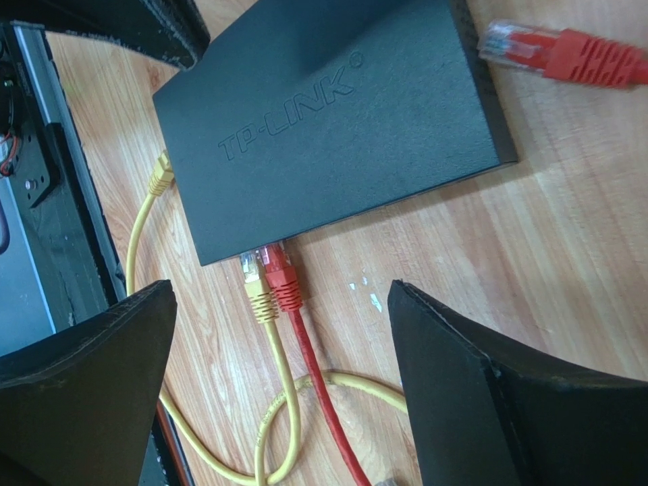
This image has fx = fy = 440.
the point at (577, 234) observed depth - 15.4 centimetres
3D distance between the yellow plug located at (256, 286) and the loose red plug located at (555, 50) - 15.6 centimetres
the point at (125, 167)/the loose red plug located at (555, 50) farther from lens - The point at (125, 167)
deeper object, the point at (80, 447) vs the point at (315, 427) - The point at (315, 427)
